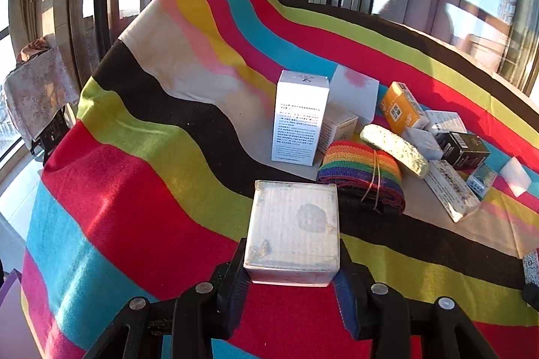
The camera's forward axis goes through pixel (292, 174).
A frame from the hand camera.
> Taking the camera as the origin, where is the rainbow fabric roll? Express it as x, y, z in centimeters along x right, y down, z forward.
(5.4, -0.6, 17.5)
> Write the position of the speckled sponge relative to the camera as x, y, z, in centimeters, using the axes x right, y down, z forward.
(8.8, -2.9, 18.1)
